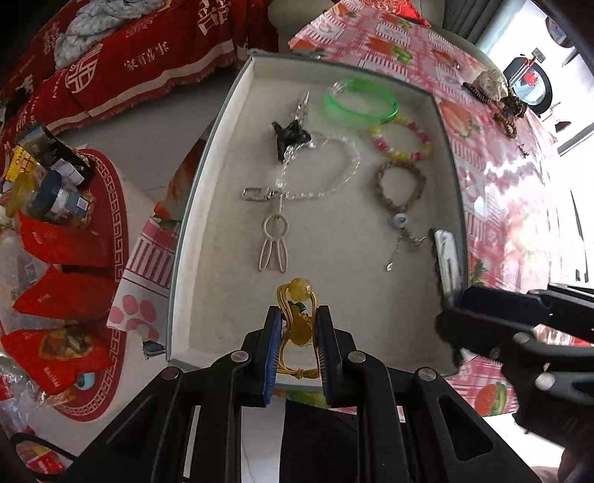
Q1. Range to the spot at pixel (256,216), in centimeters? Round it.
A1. 17 cm.

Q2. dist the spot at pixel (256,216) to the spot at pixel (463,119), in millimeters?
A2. It comes to 325 mm.

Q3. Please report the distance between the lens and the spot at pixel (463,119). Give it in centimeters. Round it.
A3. I'd say 23 cm.

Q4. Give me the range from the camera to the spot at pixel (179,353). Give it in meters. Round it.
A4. That's 0.13 m.

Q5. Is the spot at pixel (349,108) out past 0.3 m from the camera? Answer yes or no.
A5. no

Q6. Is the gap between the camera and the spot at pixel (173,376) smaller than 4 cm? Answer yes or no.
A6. no

